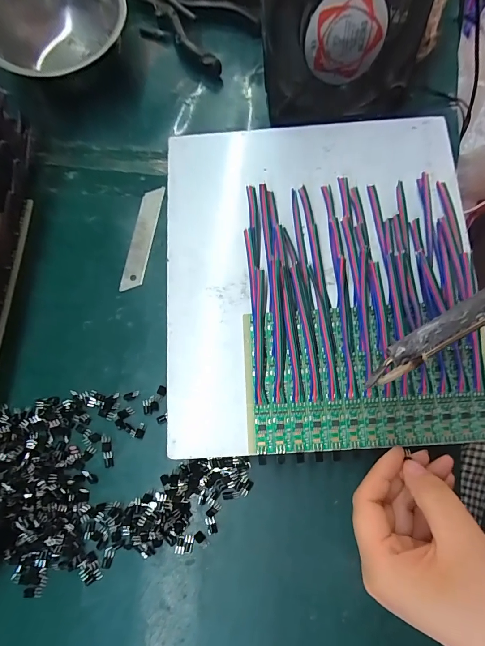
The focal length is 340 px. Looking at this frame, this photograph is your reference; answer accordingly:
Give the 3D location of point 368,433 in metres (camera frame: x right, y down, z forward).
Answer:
(0.083, 0.074, 0.206)

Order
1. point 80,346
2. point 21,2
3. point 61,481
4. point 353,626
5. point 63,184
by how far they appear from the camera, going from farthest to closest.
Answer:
point 21,2, point 63,184, point 80,346, point 61,481, point 353,626

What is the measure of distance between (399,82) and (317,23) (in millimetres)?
91

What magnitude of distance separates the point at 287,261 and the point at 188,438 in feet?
0.466

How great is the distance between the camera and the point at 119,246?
0.331 m

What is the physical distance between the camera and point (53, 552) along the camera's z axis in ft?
0.729

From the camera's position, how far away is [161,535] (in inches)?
8.60

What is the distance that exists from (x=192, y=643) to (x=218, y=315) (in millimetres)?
227

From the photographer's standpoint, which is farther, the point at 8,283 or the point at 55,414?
the point at 8,283

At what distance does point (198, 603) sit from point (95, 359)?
201 millimetres

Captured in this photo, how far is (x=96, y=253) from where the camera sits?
0.330 metres

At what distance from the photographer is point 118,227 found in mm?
338

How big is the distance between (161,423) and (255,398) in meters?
0.083

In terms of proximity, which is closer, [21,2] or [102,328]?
[102,328]

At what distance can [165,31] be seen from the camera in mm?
411

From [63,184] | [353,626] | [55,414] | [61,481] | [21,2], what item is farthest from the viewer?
[21,2]

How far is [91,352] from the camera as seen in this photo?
0.292 meters

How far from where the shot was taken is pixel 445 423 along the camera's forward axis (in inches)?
8.01

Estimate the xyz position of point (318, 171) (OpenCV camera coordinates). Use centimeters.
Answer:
(6.1, -11.1, 29.7)

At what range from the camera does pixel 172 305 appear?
0.848ft

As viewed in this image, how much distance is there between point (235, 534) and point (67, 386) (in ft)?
0.574

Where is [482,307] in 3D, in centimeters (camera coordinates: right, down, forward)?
(12.7, -0.6, 17.6)
